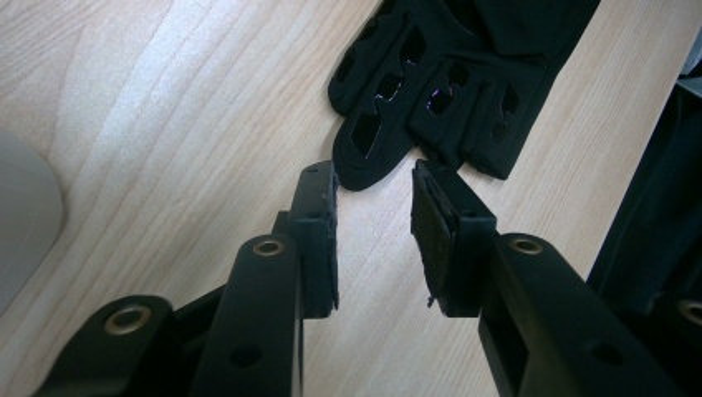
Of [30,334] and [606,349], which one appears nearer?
[606,349]

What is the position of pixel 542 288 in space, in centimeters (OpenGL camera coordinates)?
(3.3, -1.6, -6.2)

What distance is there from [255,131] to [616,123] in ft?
0.68

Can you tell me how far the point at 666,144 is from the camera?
0.831ft

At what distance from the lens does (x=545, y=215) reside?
0.623 ft

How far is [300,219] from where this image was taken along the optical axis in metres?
0.08

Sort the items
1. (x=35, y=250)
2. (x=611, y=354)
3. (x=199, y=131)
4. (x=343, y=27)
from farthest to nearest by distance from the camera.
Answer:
(x=343, y=27) > (x=199, y=131) > (x=35, y=250) > (x=611, y=354)

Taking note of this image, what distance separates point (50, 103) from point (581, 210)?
0.830ft

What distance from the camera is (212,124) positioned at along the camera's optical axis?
5.93 inches

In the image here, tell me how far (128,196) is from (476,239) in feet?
0.43

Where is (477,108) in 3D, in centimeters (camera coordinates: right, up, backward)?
(6.0, 4.3, -17.0)

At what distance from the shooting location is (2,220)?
96mm

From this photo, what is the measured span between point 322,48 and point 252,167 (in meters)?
0.07

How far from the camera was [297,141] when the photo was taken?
0.523 ft

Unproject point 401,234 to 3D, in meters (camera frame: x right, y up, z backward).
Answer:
(0.023, -0.016, -0.167)

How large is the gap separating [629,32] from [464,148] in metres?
0.15

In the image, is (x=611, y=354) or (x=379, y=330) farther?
(x=379, y=330)

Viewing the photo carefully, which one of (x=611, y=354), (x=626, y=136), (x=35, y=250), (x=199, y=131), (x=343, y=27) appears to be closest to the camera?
(x=611, y=354)

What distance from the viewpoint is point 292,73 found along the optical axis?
162 mm

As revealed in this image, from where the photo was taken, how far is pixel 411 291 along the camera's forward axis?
165 mm

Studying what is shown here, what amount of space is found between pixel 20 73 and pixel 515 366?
7.34 inches

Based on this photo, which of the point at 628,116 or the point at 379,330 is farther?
the point at 628,116

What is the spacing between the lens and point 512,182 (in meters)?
0.19
